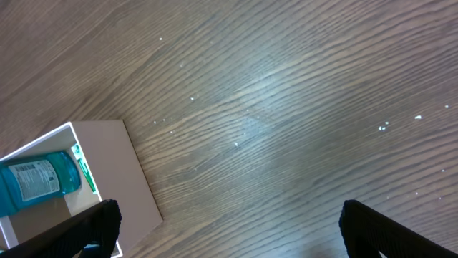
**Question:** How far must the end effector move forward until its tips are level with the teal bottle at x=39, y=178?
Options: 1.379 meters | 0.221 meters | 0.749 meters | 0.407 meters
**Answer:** 0.221 meters

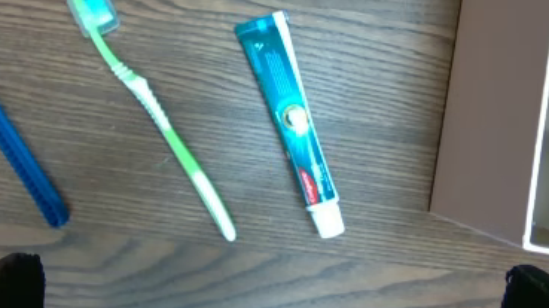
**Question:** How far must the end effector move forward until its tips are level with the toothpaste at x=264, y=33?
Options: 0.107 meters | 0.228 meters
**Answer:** 0.228 meters

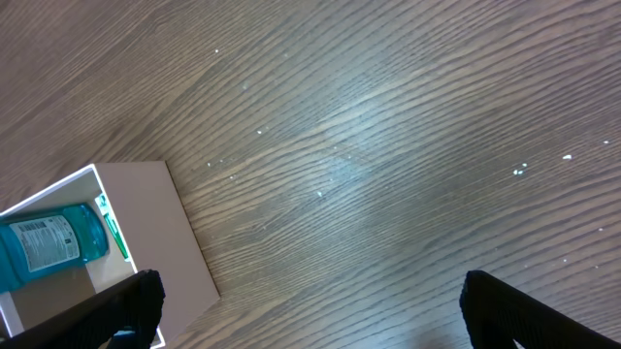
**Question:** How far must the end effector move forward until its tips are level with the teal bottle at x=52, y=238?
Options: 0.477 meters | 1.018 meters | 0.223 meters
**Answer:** 0.223 meters

